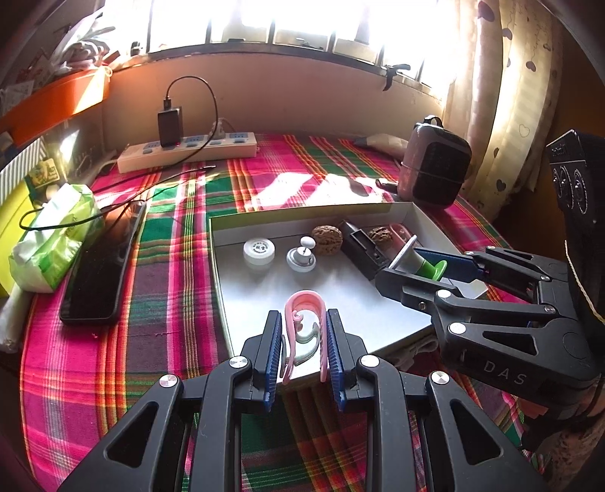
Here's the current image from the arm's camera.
A shout from the camera bounces off each object. Which of the white round cap located at (x=259, y=250) or the pink U-shaped plastic clip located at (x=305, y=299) sends its echo back slower?
Answer: the white round cap
Would a depth camera at this viewpoint give the pink U-shaped plastic clip a greater depth reading than the white round cap located at (x=259, y=250)?
Answer: no
